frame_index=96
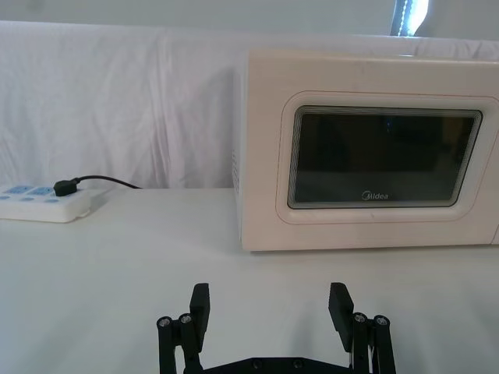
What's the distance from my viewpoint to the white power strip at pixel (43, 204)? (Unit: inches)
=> 18.7 inches.
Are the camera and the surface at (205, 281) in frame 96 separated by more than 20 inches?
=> No.
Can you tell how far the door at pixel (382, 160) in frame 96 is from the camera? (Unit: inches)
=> 15.0 inches.
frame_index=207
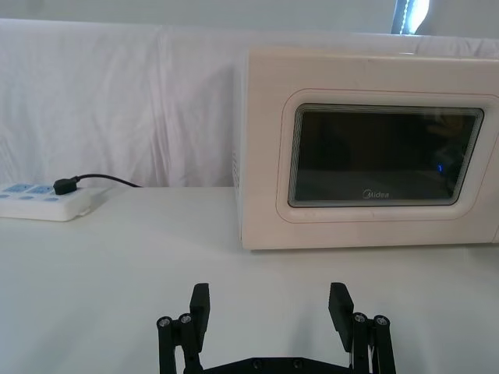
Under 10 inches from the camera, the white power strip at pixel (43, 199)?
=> No.
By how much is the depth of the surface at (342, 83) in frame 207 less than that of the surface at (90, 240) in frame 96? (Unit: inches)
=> 4.4 inches.
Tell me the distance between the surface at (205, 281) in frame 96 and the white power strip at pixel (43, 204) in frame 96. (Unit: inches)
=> 12.0 inches.
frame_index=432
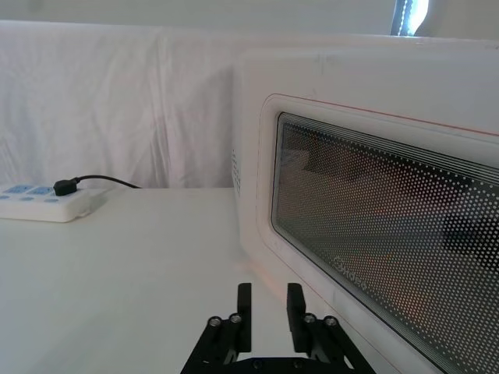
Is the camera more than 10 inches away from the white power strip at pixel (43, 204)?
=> Yes.
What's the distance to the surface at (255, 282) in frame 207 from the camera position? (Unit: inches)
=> 14.1 inches.
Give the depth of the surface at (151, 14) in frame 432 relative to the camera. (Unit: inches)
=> 30.6 inches.
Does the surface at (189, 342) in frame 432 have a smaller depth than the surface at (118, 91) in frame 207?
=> Yes.
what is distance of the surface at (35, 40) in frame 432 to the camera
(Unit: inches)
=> 22.6 inches.
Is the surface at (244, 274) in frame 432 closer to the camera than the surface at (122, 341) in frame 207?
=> No.
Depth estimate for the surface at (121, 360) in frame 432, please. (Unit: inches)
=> 10.2 inches.
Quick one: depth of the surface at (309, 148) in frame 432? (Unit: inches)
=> 9.8 inches.
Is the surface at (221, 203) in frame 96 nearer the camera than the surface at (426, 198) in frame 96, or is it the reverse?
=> The surface at (426, 198) in frame 96.
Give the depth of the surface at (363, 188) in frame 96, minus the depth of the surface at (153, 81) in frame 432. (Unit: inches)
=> -8.9 inches.
